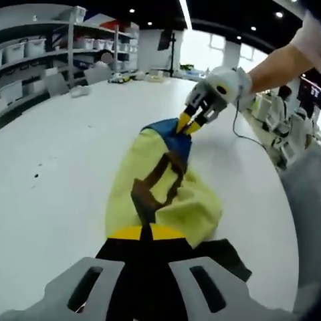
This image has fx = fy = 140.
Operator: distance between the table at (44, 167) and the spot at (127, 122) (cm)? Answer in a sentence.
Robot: A string stretched from the table at (44, 167) to the spot at (127, 122) would measure 28.7 cm.
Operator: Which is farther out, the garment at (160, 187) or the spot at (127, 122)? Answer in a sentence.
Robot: Between the garment at (160, 187) and the spot at (127, 122), the object deeper in the scene is the spot at (127, 122).
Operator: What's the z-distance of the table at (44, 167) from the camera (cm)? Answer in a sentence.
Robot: The camera sees the table at (44, 167) at a depth of 24.1 cm.
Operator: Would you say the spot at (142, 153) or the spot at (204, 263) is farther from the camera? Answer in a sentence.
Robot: Comparing the spot at (142, 153) with the spot at (204, 263), the object at greater depth is the spot at (142, 153).
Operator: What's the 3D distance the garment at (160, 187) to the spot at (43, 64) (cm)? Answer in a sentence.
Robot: A straight line from the garment at (160, 187) to the spot at (43, 64) would be 297.4 cm long.
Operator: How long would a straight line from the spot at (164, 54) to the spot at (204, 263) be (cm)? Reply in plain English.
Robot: Straight-line distance, the spot at (164, 54) to the spot at (204, 263): 579.9 cm.
